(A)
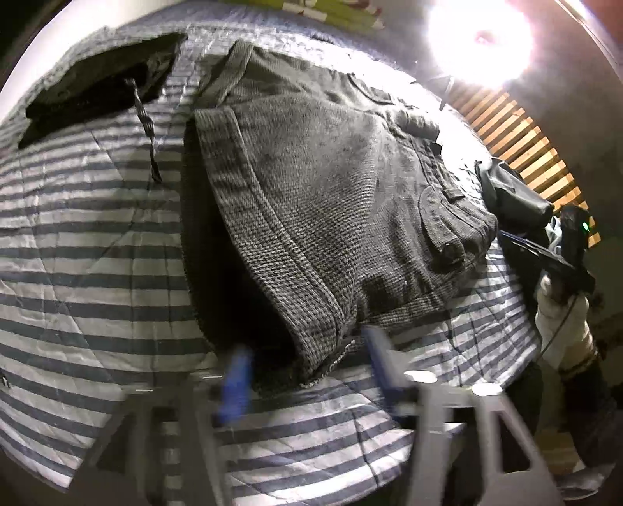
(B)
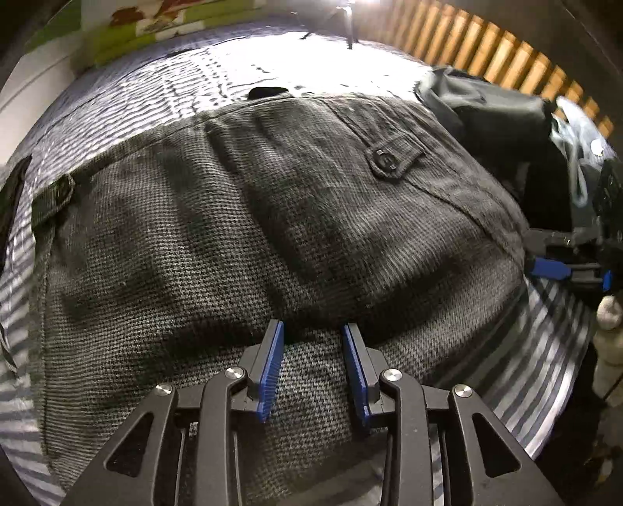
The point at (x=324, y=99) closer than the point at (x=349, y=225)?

no

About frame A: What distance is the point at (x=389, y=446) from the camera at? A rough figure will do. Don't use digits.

one hundred fifty-five millimetres

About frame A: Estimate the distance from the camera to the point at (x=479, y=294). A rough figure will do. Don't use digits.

two hundred sixty-nine millimetres

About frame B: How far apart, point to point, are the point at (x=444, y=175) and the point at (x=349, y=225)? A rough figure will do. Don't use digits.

one hundred five millimetres

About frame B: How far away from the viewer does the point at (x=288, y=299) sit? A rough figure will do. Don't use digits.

one hundred nineteen millimetres

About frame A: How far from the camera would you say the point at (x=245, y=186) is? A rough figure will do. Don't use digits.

one hundred thirty-three millimetres

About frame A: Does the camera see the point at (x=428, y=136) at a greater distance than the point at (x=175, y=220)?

yes

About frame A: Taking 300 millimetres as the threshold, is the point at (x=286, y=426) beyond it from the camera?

no

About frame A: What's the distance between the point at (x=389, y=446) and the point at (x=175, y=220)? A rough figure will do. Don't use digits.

two hundred fifty millimetres

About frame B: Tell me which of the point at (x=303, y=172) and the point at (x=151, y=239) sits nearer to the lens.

the point at (x=151, y=239)

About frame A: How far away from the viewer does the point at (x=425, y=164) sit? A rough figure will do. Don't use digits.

three hundred two millimetres

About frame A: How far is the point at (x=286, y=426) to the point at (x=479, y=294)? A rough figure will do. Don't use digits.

two hundred eighty-six millimetres

